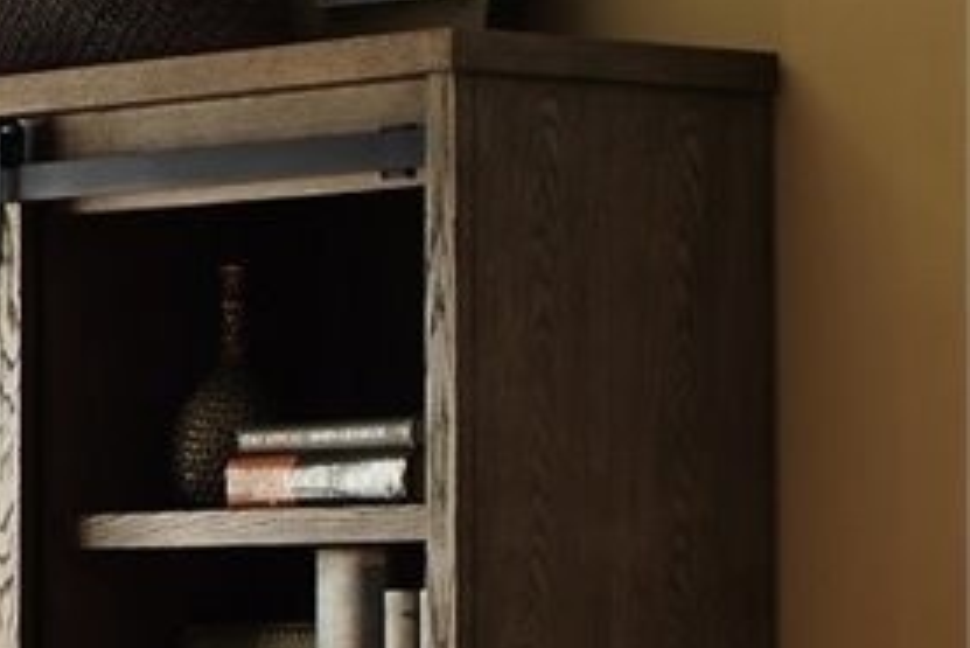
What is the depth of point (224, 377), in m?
7.932
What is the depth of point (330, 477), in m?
7.569
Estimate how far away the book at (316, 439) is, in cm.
759.9
